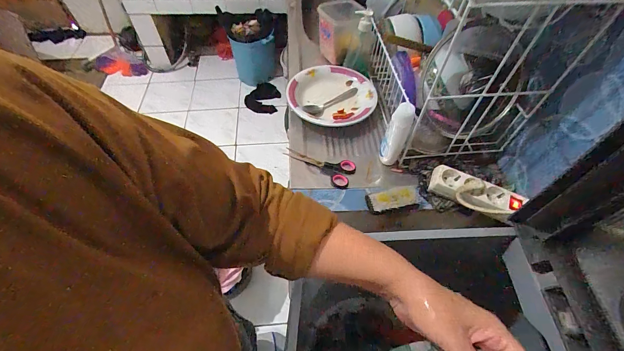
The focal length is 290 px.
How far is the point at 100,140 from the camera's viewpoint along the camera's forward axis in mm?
171

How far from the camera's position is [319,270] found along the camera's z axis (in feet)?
0.982

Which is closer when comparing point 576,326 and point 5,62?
point 5,62

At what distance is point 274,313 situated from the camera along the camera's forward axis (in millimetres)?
1168

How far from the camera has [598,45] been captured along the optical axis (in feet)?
1.377

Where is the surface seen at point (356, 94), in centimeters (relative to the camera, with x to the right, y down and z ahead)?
(11.0, -20.3, 72.4)

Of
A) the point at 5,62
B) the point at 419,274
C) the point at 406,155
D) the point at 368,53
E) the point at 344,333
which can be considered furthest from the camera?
the point at 368,53

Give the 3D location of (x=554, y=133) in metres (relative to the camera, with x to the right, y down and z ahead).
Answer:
(0.417, -0.073, 0.501)

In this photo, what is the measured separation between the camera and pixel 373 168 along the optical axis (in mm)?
609

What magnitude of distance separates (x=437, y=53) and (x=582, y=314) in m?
0.425

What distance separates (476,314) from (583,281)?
176mm

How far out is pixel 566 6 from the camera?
381mm

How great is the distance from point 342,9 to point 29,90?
26.49 inches

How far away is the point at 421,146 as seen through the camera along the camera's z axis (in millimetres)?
582

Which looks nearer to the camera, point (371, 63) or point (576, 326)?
point (576, 326)

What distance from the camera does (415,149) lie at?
1.932ft

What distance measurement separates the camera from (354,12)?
677mm

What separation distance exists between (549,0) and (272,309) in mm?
1202

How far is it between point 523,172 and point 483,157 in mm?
77

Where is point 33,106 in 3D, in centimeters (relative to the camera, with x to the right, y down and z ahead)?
(-14.3, -3.5, 14.9)

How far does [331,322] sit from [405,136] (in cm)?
37.7

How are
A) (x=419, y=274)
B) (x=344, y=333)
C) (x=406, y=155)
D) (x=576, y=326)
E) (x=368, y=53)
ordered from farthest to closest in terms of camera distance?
1. (x=368, y=53)
2. (x=406, y=155)
3. (x=344, y=333)
4. (x=576, y=326)
5. (x=419, y=274)

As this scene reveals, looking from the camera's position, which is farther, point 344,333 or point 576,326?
point 344,333
